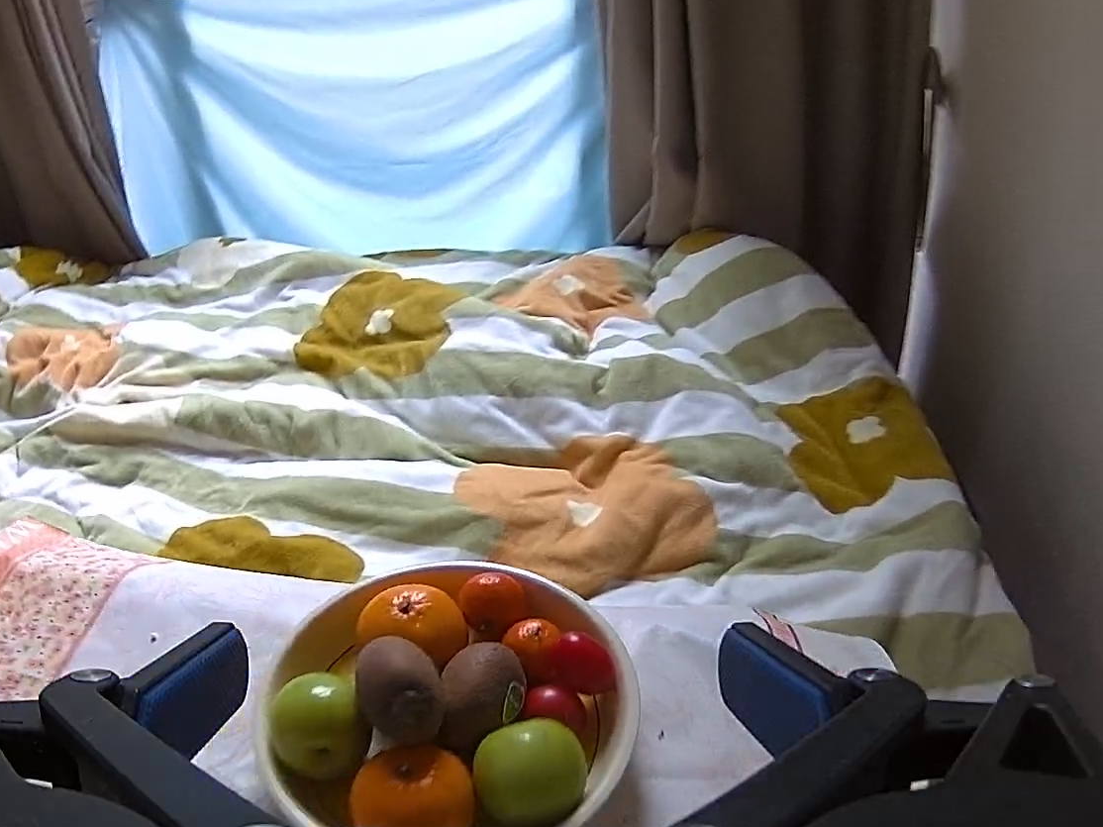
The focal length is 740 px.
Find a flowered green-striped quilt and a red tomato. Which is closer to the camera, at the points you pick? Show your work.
Flowered green-striped quilt: pixel (683, 425), depth ≈ 83.6 cm
Red tomato: pixel (578, 662), depth ≈ 36.4 cm
Comparison: 36.4 < 83.6
Closer: red tomato
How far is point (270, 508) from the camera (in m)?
0.824
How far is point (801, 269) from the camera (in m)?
1.011
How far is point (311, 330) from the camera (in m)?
1.108
